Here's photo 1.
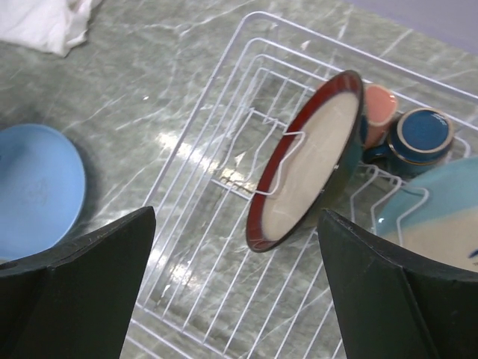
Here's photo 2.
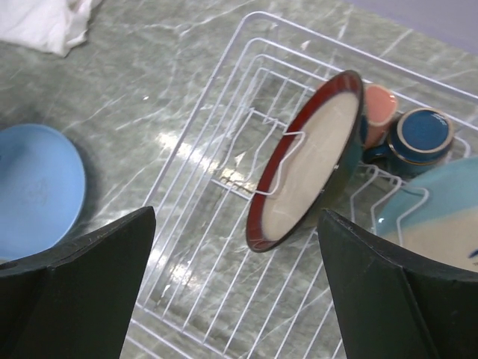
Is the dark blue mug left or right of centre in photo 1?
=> Right.
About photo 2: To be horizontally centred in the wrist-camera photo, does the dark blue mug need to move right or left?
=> Left.
